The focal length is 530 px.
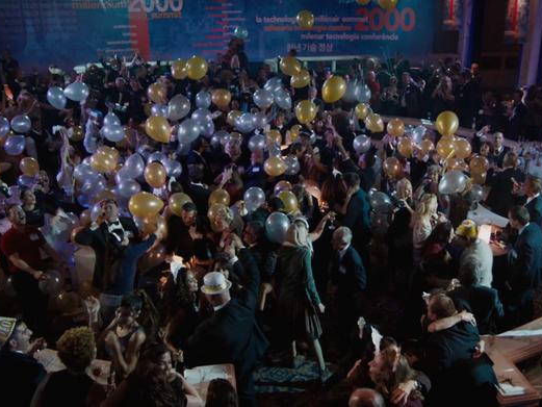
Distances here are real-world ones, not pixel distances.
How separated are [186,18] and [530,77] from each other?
30.8 feet

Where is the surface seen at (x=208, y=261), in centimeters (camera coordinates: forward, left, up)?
(439, 50, -47)

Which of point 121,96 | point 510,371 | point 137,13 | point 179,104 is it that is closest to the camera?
point 510,371

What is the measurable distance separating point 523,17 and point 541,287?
872 centimetres

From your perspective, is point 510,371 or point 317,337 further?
point 317,337

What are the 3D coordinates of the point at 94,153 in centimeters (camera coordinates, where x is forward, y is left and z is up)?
(654, 210, 59)

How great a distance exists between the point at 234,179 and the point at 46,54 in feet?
38.3

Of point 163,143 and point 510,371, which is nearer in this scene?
point 510,371

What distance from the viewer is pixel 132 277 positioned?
4174mm

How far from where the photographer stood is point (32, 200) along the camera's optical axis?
4.66 meters

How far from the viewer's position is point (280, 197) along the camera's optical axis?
480 centimetres

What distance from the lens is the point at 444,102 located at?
10538 mm

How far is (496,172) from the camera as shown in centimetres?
604

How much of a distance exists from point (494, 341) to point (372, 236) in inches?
70.6

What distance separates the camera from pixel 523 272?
393 centimetres

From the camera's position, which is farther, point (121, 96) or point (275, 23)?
point (275, 23)

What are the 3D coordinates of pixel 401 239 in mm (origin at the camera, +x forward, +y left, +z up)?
(4649, -1151, -322)

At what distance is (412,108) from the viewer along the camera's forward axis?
1120cm

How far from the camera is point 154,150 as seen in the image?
21.9ft

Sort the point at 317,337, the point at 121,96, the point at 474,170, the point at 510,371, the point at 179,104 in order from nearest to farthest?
the point at 510,371 < the point at 317,337 < the point at 474,170 < the point at 179,104 < the point at 121,96

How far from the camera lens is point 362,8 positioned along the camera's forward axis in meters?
15.9

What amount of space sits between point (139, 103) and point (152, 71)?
4039 mm

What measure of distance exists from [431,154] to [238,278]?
3661 millimetres
